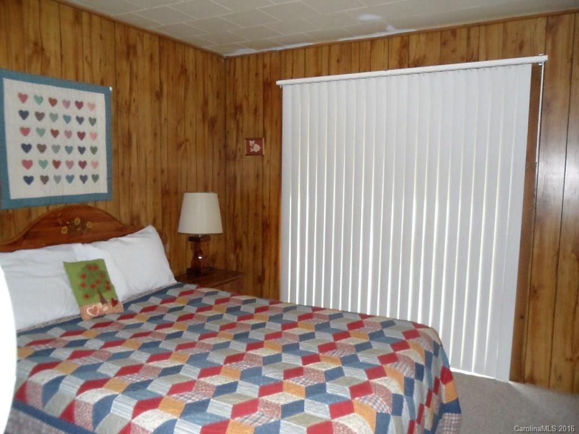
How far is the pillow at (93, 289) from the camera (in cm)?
267.0
